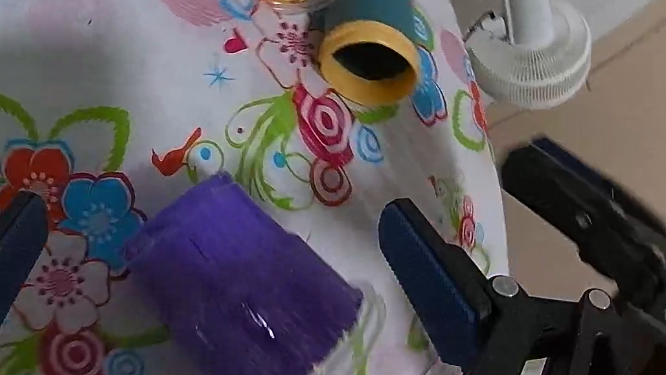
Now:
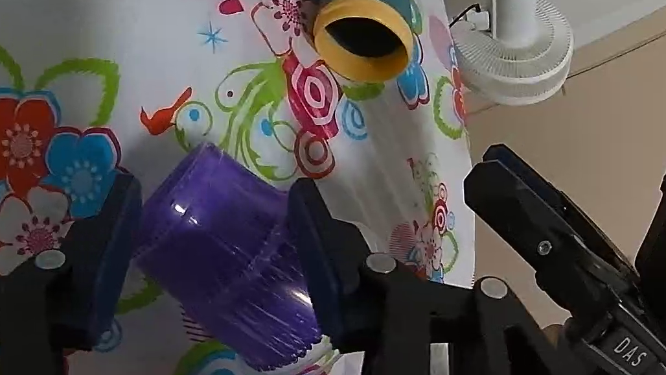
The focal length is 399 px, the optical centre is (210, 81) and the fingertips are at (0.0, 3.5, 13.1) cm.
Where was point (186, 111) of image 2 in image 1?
[197, 150]
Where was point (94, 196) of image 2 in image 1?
[111, 237]
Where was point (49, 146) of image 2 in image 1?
[65, 191]
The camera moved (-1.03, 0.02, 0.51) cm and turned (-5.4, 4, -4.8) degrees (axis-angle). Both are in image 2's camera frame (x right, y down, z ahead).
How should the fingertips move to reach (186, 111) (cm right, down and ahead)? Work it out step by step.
Match in image 1: (197, 150)
Lens distortion: small
Corrected for the turn = (197, 150) rotated by (5.4, -4, 4.8) degrees = (165, 110)
Disparity in x = 165 - 186 = -21 px
Pixels from centre = 165 - 210 = -45 px
Depth = (focal length * move right - pixels from centre * move ahead) / disparity = (399 * (-1.03) - (-45) * 0.51) / (-21) = (-410.97 - (-22.95)) / (-21) = -388.02 / (-21) = 18.5 cm
Right of the camera = (x - centre x) * depth / focal length = (186 - 210) * 18.5 / 399 = -1.1 cm
Down from the camera = (y - centre y) * depth / focal length = (111 - 81) * 18.5 / 399 = 1.4 cm
From the fingertips = (right, down, depth) - fingertips = (-1.1, 1.4, 18.5) - (0.0, 3.5, 13.1) = (-1.1, -2.1, 5.4) cm
Between the fingers? no
